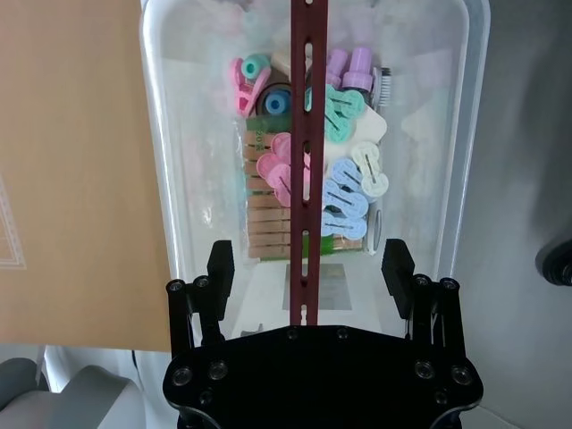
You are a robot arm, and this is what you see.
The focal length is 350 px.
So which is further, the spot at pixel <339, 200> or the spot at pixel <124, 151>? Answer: the spot at pixel <124, 151>
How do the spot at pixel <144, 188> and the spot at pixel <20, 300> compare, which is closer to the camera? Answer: the spot at pixel <144, 188>
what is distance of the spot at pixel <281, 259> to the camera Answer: about 382 millimeters
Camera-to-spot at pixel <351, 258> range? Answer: about 393 millimeters
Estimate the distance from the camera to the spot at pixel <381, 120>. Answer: about 344 millimeters
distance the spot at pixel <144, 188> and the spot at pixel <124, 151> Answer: about 50 millimeters
